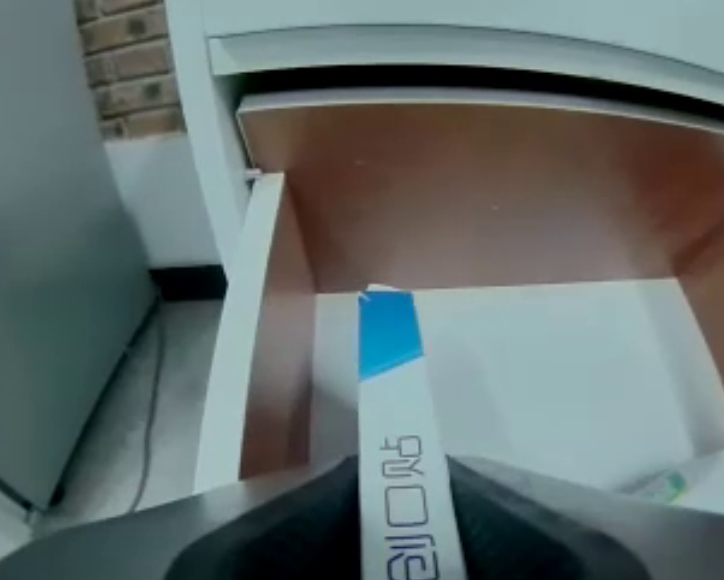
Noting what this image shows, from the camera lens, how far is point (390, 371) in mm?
112

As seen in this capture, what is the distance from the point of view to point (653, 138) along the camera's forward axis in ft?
0.432

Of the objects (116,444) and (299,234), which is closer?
(299,234)

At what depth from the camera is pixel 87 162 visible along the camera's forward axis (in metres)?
0.571

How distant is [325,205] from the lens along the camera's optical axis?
18.3 centimetres

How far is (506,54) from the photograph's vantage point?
107 mm

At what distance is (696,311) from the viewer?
213 millimetres

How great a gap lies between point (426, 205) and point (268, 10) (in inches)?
4.57

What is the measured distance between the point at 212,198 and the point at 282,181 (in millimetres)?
32

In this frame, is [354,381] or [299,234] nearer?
[299,234]

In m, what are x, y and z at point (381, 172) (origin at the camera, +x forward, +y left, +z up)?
(0.164, -0.008, 0.055)

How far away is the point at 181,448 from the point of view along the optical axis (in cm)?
55.4

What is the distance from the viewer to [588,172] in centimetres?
15.6

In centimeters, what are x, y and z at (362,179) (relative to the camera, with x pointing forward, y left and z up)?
(16.8, 0.0, 5.3)

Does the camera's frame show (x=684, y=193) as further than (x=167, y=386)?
No

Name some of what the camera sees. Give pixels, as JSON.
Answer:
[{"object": "open drawer", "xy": [258, 395]}]

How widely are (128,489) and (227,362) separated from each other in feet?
1.977

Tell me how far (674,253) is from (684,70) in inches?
6.52
